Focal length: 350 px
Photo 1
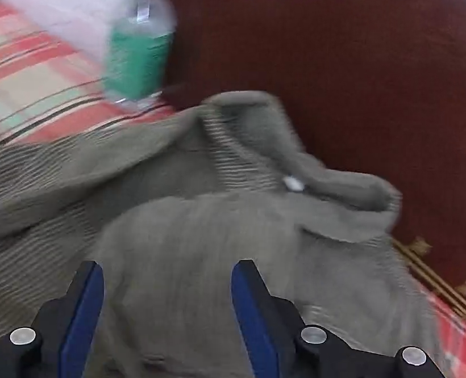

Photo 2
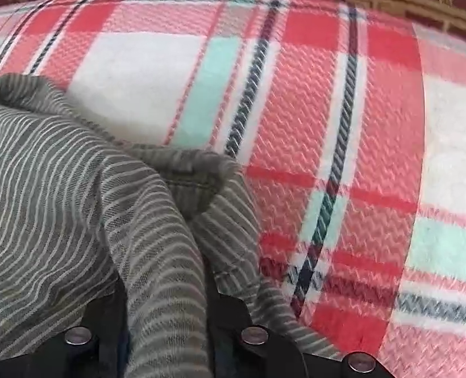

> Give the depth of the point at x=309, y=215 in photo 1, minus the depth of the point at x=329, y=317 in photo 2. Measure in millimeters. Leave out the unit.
140
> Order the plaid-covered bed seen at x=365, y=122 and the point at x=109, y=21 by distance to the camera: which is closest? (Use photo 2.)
plaid-covered bed seen at x=365, y=122
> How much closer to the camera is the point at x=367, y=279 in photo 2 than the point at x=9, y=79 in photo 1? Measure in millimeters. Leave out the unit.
200
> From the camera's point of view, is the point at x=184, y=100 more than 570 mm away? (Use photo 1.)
No
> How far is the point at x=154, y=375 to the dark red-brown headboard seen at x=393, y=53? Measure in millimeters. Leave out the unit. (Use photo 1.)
277
